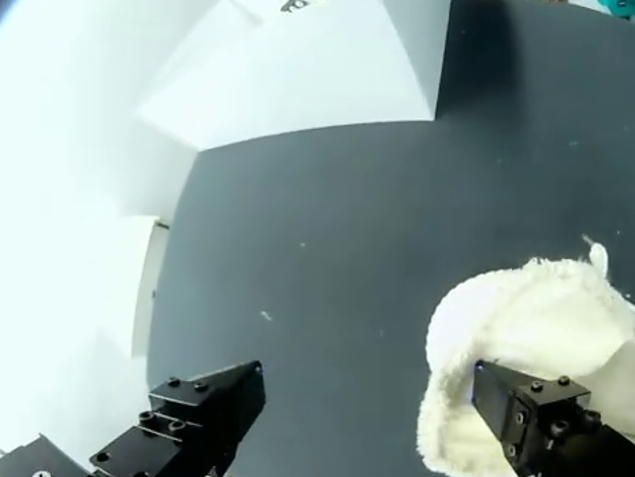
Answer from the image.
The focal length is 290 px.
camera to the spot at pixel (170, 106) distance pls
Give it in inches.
about 12.1 inches
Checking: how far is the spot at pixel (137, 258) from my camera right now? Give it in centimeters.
about 85.3 centimeters
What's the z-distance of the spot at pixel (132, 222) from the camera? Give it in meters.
about 0.976 meters
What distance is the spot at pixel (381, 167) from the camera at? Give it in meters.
about 0.250 meters
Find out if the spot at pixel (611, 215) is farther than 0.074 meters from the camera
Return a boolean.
true
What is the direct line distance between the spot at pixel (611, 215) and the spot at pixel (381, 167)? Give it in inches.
about 7.9 inches
